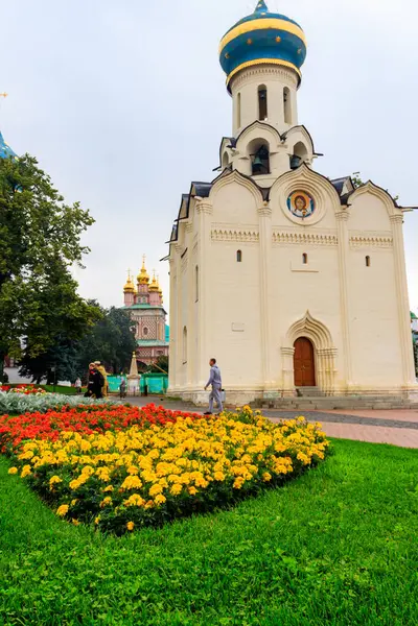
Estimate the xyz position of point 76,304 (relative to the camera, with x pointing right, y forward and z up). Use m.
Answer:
(-5.37, 19.33, 0.36)

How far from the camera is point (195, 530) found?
125 inches

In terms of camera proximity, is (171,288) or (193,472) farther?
(171,288)

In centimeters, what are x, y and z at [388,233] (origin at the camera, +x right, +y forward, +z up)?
(679, 1802, 303)

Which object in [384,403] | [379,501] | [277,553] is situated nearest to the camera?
[277,553]

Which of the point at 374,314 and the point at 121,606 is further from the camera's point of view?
the point at 374,314

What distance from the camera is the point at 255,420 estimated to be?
6.84 m

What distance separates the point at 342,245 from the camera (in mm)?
17422

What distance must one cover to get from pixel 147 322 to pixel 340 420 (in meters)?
55.1

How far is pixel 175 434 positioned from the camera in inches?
221

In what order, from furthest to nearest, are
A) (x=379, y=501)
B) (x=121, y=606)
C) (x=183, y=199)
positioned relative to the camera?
(x=183, y=199), (x=379, y=501), (x=121, y=606)

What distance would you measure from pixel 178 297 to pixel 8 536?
685 inches

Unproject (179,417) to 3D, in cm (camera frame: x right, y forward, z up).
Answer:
(-45, 723, -160)

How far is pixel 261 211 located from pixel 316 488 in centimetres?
1380

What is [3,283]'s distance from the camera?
18.9 m

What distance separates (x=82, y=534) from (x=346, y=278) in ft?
50.8

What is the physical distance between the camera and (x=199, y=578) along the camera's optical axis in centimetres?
243

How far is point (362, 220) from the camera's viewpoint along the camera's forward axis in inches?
706

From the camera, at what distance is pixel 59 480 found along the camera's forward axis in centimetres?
371

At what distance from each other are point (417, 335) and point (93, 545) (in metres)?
43.9

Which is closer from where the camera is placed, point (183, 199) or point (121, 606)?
point (121, 606)

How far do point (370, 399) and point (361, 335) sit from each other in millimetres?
2432

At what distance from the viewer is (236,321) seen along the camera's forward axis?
16234mm
